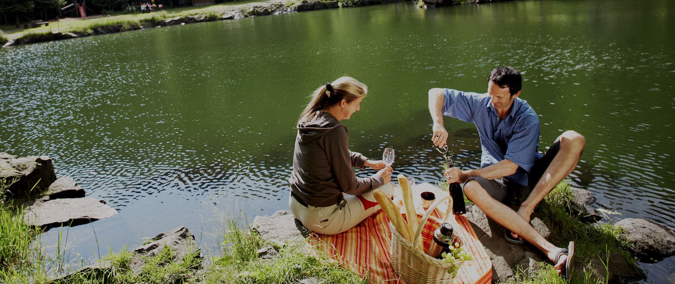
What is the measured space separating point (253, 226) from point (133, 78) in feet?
55.2

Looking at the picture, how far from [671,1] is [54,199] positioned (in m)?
32.2

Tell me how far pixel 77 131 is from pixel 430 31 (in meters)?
19.1

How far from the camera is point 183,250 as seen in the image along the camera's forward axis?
205 inches

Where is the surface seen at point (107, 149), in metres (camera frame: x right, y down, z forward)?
(-5.53, 0.19, 10.78)

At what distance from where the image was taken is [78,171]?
9.61m

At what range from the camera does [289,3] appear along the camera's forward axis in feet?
185

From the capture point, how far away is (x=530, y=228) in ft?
14.5

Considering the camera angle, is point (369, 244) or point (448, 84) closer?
point (369, 244)

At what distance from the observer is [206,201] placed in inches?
303

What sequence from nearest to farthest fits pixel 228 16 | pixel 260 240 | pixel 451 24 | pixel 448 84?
pixel 260 240, pixel 448 84, pixel 451 24, pixel 228 16

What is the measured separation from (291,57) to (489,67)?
33.0ft

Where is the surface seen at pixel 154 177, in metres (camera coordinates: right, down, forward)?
(-3.66, 0.70, 8.95)

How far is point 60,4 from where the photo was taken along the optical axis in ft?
184

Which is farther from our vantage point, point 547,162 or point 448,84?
point 448,84

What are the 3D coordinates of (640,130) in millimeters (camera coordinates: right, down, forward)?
(6029, -227, 8661)

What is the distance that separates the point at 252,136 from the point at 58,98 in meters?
10.6

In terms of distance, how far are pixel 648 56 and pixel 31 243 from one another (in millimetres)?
17053

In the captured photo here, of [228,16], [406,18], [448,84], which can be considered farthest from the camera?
[228,16]

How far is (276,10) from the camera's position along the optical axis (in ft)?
180

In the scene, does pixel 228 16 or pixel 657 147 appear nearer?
pixel 657 147

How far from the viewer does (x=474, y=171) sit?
4795 mm

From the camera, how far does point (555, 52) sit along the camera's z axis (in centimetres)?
1633
